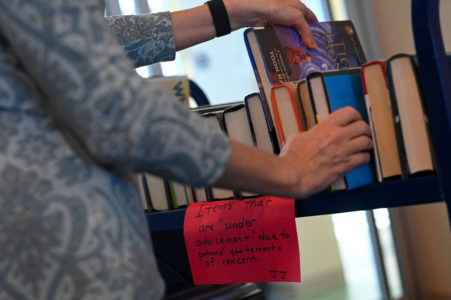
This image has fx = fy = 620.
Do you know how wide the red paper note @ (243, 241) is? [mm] 211 millimeters
